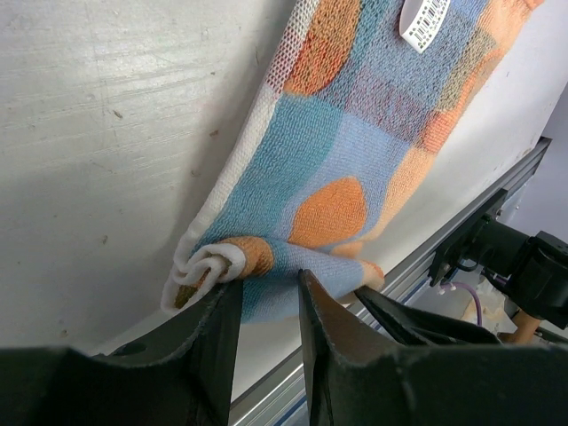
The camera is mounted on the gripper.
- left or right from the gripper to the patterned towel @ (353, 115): right
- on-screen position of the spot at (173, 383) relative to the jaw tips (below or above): below
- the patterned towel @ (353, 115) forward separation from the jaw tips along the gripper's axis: 1.5 inches
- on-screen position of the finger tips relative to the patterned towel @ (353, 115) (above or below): below
